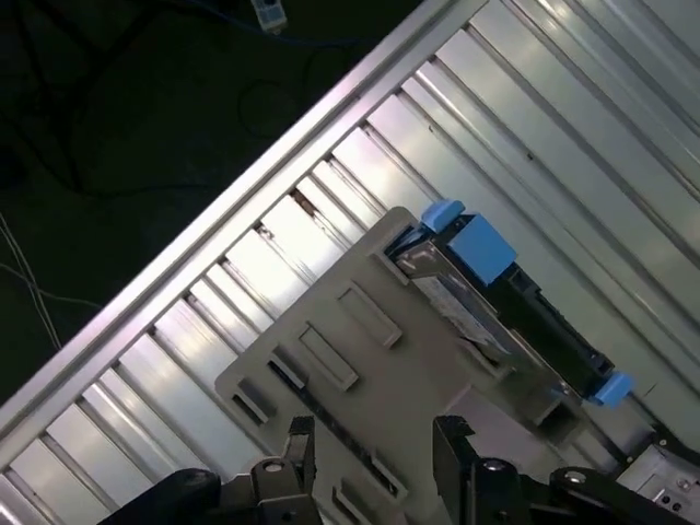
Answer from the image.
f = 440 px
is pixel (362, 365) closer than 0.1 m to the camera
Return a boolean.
false
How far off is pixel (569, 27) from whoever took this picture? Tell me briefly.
Pixel (569, 27) appears at a camera distance of 0.359 m.
